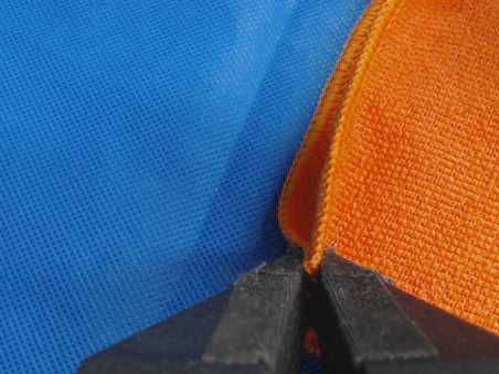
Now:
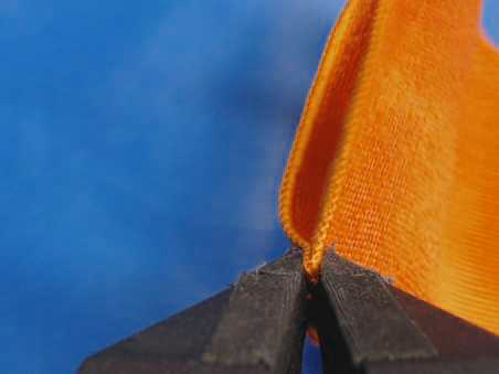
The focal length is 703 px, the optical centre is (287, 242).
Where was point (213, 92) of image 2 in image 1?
out of view
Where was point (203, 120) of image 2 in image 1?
out of view
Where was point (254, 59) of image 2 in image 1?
out of view
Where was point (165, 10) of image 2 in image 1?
out of view
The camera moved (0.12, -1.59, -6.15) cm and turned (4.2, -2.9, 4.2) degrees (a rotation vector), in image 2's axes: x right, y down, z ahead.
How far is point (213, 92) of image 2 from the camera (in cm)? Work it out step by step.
In image 1: out of view, so can't triangulate
Depth by eye ~ 28.3 cm
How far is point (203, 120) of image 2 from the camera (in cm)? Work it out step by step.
In image 1: out of view, so can't triangulate
Depth by eye ~ 27.7 cm
